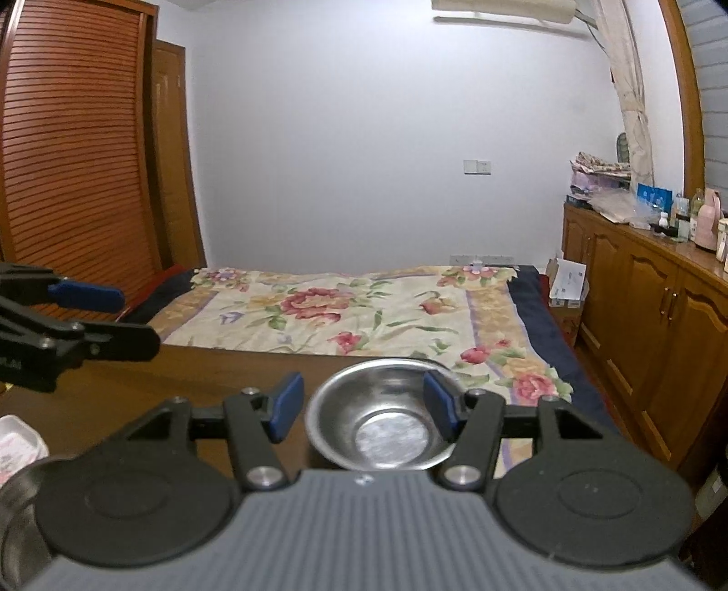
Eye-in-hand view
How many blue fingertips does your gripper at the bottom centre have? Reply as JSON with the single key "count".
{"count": 2}

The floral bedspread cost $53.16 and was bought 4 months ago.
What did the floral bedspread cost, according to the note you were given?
The floral bedspread cost $53.16.

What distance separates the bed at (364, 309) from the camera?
That's 114.1 cm.

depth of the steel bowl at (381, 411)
It's roughly 28.7 cm from the lens.

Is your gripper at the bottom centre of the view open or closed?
The gripper is open, with its two fingers apart.

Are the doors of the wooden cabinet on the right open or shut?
They are shut.

